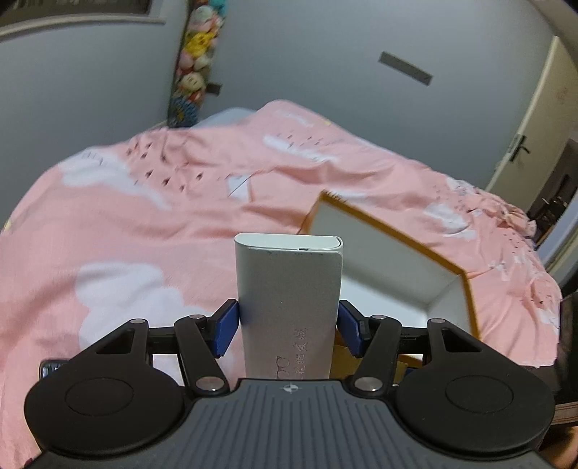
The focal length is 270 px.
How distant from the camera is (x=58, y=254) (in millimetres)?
173

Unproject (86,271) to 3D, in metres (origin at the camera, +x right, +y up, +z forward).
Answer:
(-0.170, -0.025, 0.178)

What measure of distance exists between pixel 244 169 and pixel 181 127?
1.674m

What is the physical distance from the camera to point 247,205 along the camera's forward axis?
437 mm

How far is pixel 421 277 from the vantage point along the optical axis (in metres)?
0.440

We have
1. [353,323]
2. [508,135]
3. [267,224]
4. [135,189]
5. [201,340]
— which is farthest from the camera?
[508,135]

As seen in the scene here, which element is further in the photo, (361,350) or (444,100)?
(444,100)

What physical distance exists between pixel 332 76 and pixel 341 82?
0.079 m

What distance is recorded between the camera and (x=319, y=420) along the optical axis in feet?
0.155

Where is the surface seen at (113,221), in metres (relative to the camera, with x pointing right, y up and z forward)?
(-0.201, 0.023, 0.262)

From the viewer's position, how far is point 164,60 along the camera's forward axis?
1.407m

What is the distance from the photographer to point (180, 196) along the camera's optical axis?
464 millimetres

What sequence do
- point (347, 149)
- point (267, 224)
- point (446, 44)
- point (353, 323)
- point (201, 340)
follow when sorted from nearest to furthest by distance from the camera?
point (201, 340), point (353, 323), point (267, 224), point (347, 149), point (446, 44)

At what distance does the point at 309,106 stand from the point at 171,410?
82.39 inches

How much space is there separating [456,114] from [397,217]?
1.739 m

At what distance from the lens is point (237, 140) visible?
1.962ft

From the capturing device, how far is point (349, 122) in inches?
73.66

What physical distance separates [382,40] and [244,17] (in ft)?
3.312

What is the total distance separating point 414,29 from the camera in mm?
1344

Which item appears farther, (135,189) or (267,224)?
(267,224)

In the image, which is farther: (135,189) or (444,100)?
(444,100)

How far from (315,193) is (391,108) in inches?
64.34

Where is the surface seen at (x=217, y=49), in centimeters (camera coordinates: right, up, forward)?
(-54.3, 144.9, 160.1)
